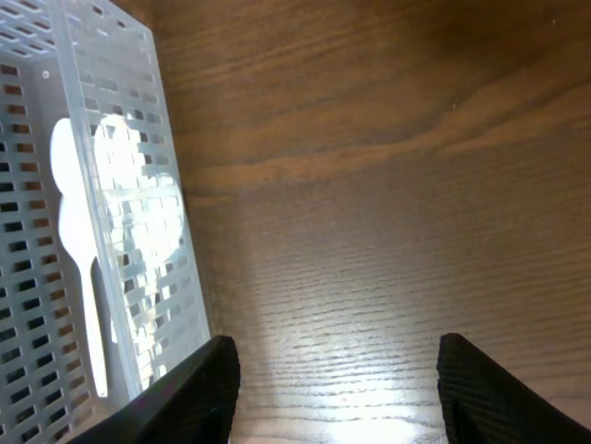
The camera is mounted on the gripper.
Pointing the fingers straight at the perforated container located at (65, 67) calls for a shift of 0.133 meters left and 0.059 meters up.
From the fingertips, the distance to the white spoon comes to 0.272 meters.
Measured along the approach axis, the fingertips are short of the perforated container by 0.138 meters.
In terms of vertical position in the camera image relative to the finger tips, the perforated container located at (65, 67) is further up.
